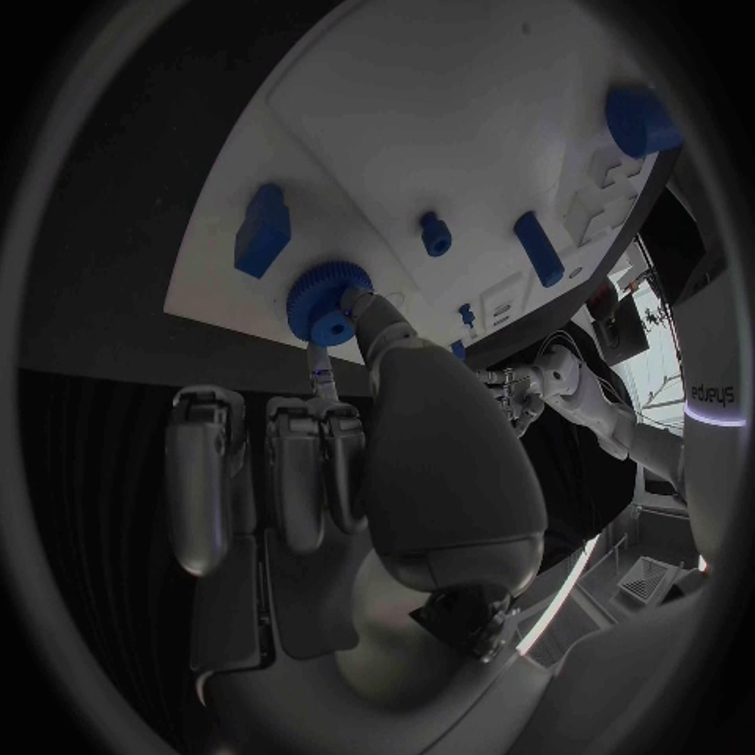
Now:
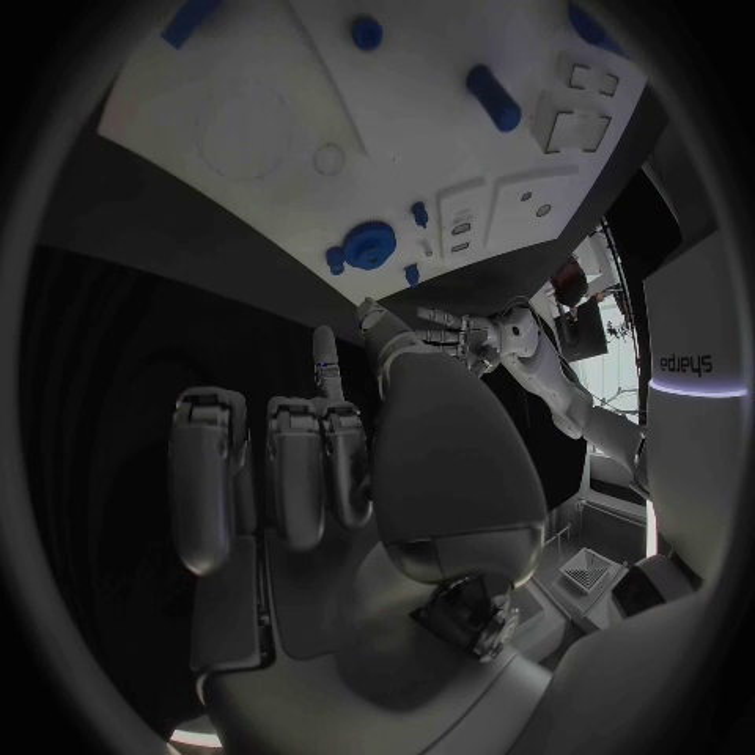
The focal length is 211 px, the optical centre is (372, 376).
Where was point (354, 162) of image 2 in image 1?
[411, 297]
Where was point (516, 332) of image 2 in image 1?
[557, 377]
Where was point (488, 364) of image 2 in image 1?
[533, 414]
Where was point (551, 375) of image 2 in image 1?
[594, 405]
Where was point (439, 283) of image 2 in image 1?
[482, 348]
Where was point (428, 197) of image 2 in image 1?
[473, 298]
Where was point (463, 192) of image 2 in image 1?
[504, 290]
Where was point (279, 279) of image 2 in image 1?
[340, 376]
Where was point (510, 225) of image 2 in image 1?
[545, 292]
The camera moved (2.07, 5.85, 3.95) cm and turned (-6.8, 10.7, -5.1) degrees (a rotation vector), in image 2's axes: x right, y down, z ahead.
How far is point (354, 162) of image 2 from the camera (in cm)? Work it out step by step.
In image 1: (411, 297)
Lens distortion: too large to triangulate
Depth ≈ 13.0 cm
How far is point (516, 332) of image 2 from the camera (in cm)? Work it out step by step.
In image 1: (557, 377)
Lens distortion: too large to triangulate
Depth ≈ 36.2 cm
